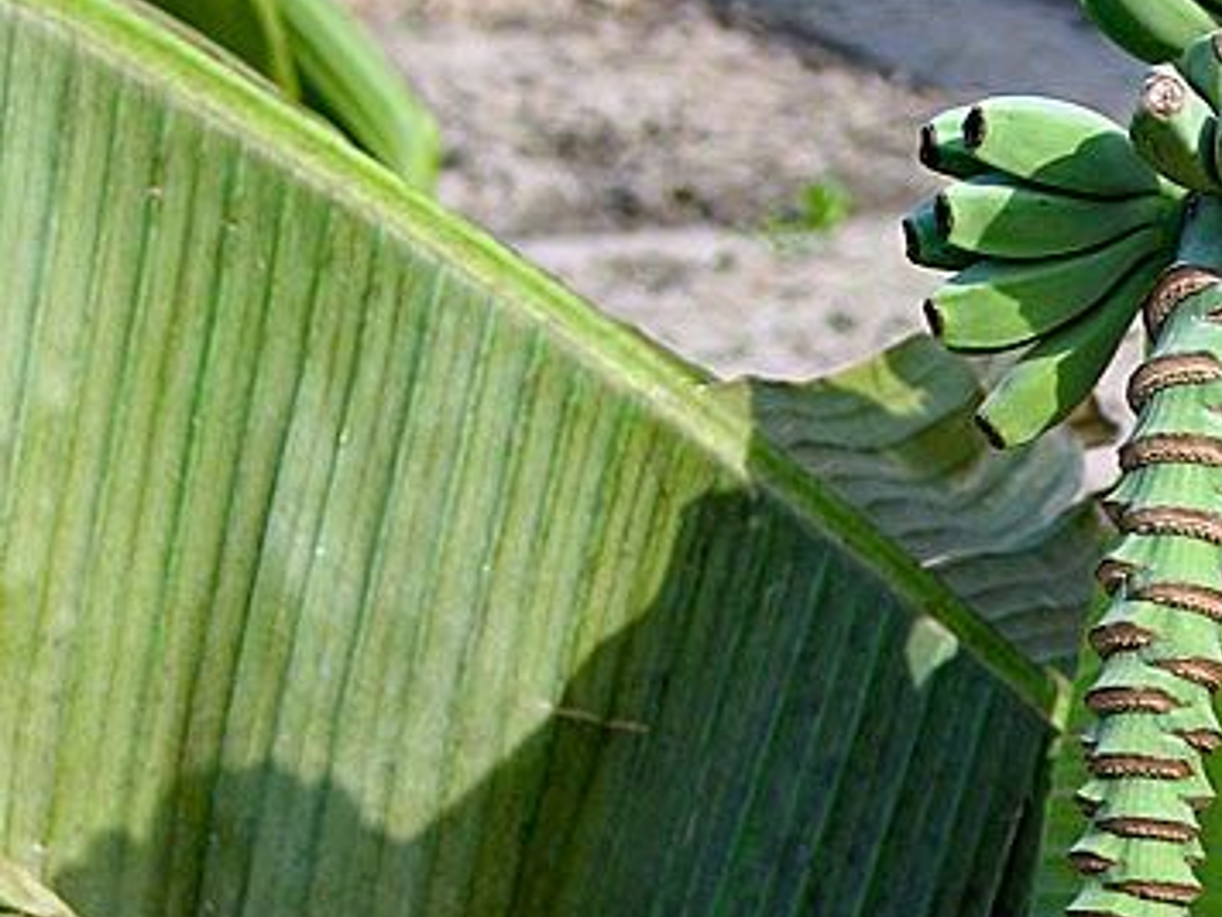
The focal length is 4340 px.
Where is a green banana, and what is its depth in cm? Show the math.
Pixel: (1028, 221)
Opposite edges: (907, 228), (1175, 211)
Size in the image = √((1175 − 907)² + (228 − 211)²) = 269 px
True size ≈ 8.2 cm
Distance from the camera = focal length × true size / size in the image = 4340 × 8.2 / 269 = 132.3 cm
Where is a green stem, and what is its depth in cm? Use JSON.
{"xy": [1165, 695], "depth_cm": 116.2}
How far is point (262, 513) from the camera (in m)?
2.009
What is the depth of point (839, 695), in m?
2.027
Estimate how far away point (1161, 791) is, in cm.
116.0
